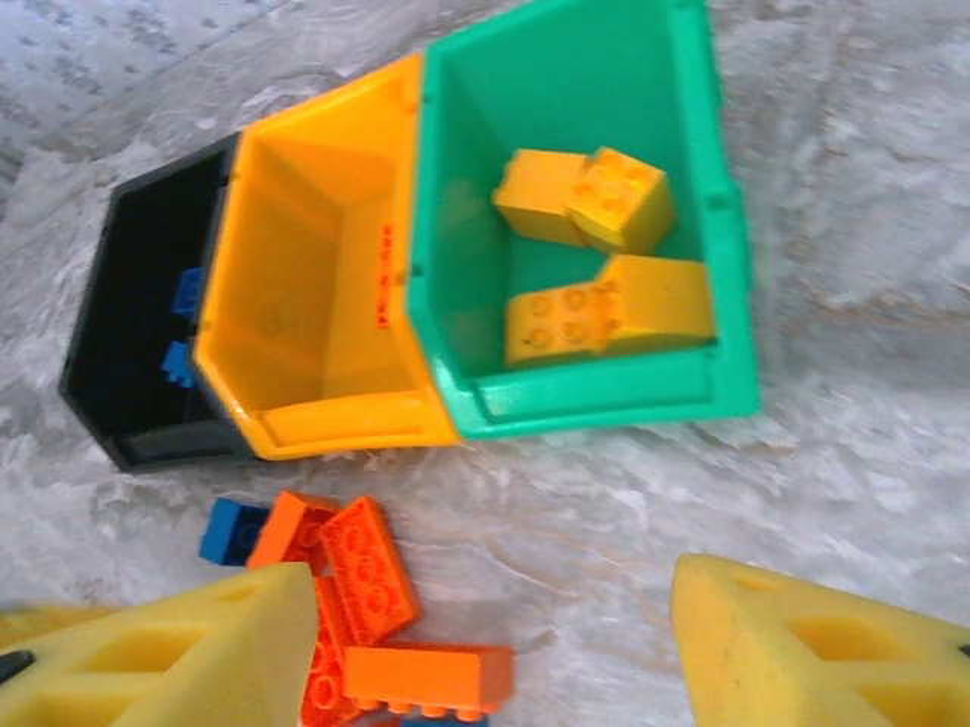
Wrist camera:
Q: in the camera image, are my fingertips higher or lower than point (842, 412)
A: lower
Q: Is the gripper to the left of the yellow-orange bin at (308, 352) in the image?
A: no
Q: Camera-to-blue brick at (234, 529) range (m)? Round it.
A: 0.31
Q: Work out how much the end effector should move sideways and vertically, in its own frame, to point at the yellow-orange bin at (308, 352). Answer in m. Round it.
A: left: 0.10; down: 0.07
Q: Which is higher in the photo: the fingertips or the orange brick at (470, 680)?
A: the fingertips
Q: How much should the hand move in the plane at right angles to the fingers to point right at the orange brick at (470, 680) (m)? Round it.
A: left: 0.01; down: 0.13
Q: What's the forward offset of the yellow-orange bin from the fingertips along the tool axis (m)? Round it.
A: 0.24
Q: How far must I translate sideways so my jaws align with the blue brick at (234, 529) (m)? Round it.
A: left: 0.13
